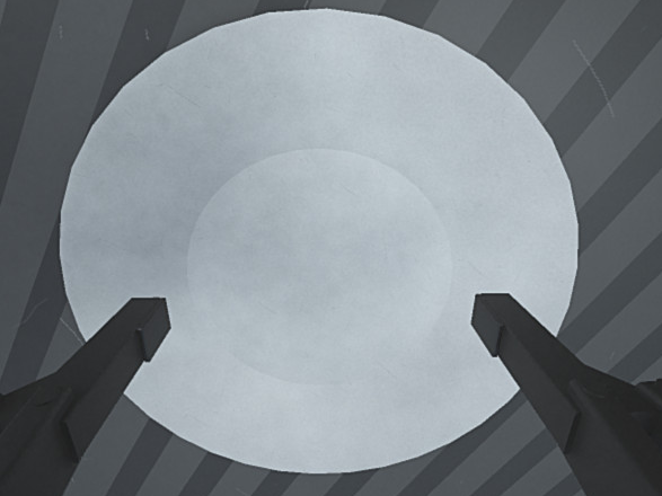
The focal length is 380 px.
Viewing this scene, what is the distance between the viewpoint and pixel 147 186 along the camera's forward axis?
0.14m

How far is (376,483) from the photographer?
218 mm

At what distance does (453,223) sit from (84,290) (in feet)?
0.49

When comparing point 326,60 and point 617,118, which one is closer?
point 326,60

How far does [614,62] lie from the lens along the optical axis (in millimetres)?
133

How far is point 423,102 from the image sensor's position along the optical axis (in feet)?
0.41

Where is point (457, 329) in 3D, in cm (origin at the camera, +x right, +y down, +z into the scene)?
(5.6, 3.6, 16.8)

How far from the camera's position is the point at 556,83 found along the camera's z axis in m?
0.14

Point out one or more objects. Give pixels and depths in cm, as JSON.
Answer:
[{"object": "plate", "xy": [318, 236], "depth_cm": 15.3}]

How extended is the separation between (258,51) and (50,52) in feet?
0.25

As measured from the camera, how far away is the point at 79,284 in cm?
14.6

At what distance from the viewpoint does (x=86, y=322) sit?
0.15 meters

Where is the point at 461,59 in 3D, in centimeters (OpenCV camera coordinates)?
(4.0, -5.8, 11.6)

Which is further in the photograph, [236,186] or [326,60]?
[236,186]

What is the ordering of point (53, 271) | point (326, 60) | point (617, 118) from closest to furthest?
point (326, 60) → point (617, 118) → point (53, 271)

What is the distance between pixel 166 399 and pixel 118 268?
66 millimetres

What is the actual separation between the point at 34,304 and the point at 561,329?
9.53 inches

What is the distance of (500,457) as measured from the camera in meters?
0.21
